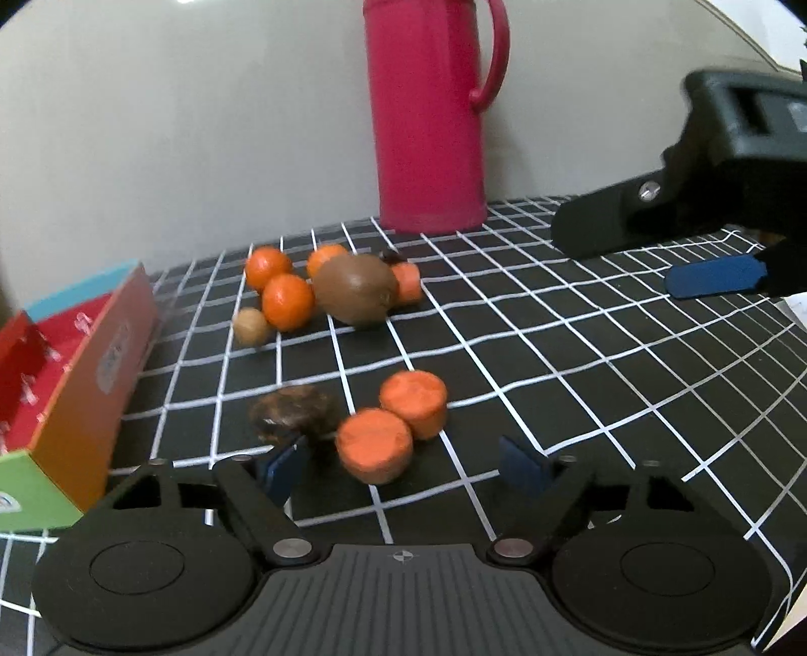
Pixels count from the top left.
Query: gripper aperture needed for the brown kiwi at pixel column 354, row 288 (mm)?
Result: 58 millimeters
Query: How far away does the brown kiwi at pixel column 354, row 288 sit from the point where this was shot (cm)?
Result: 25 centimeters
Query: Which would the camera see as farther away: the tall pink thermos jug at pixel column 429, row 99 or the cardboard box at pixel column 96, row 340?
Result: The tall pink thermos jug
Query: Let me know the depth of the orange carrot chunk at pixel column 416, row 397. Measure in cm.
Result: 17 centimeters
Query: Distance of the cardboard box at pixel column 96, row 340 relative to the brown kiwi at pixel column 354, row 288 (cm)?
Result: 18 centimeters
